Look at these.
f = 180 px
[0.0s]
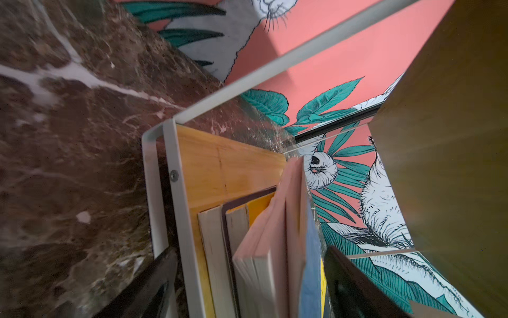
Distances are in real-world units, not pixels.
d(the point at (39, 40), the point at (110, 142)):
6.4 centimeters
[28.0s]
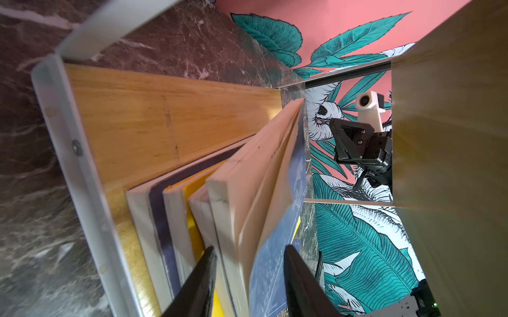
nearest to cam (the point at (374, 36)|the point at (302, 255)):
the point at (374, 36)
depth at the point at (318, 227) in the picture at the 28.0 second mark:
82.8 centimeters
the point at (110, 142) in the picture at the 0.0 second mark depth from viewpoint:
12.1 centimeters
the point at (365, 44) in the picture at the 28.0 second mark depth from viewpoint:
48.1 centimeters
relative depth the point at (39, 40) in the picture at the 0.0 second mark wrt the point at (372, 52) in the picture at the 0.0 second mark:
-28.9 centimeters
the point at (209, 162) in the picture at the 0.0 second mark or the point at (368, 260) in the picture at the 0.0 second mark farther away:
the point at (368, 260) in the picture at the 0.0 second mark
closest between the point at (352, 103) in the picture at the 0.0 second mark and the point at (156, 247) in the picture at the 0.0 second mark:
the point at (156, 247) in the picture at the 0.0 second mark
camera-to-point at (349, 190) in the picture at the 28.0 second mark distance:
74.4 centimeters
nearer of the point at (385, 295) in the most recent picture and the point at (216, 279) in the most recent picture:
the point at (216, 279) in the most recent picture
